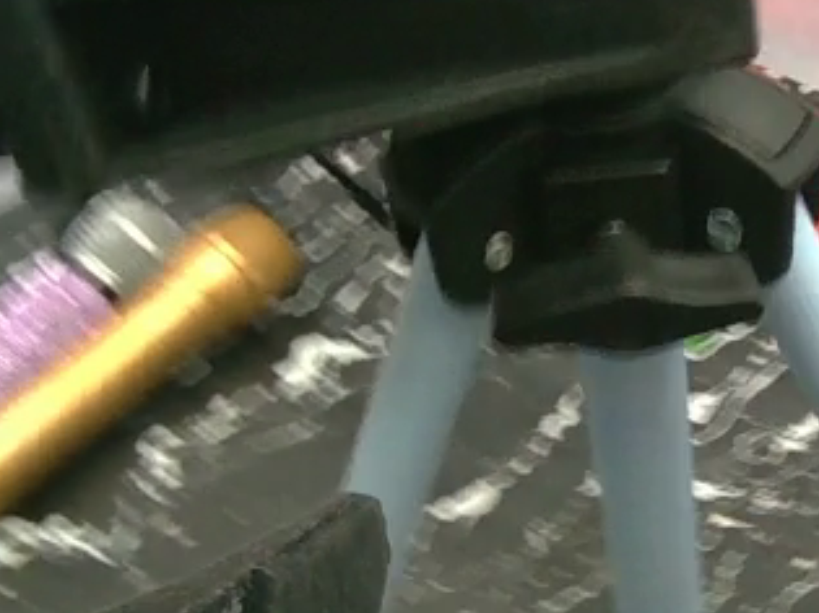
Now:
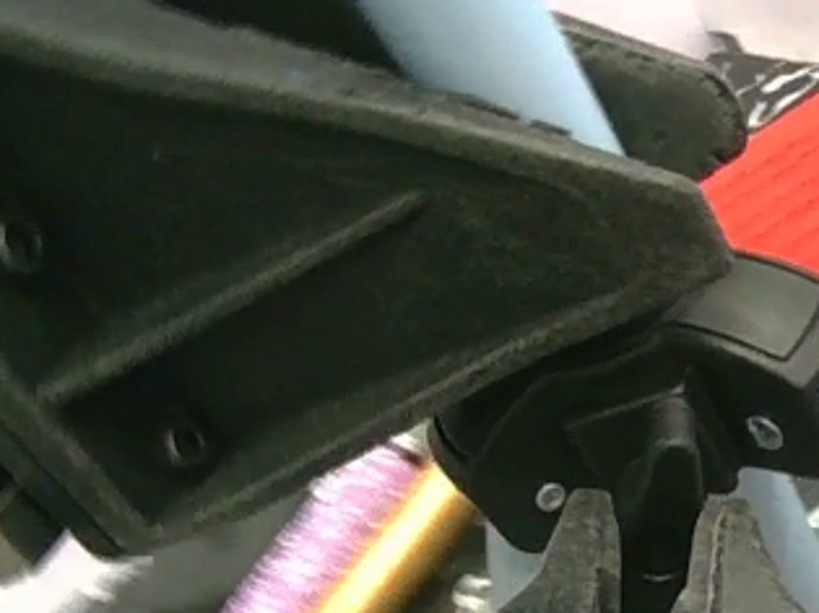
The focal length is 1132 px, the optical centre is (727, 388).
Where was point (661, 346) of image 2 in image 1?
[660, 120]
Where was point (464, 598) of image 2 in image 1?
[151, 451]
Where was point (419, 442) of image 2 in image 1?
[122, 278]
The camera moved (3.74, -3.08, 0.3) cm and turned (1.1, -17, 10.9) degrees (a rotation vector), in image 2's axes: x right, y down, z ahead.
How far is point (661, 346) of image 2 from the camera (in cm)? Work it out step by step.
Match in image 1: (660, 120)
Lens distortion: small
Without the rotation = (660, 120) rotated by (-1.1, 17, -10.9) degrees = (949, 123)
Shift in x = 949 - 661 = 288 px
Pixels from centre = 949 - 727 = 222 px
Depth = (focal length * move right - pixels from centre * move ahead) / shift = (1132 * 3.74 - 222 * 0.3) / 288 = (4233.68 - 66.6) / 288 = 4167.08 / 288 = 14.5 cm
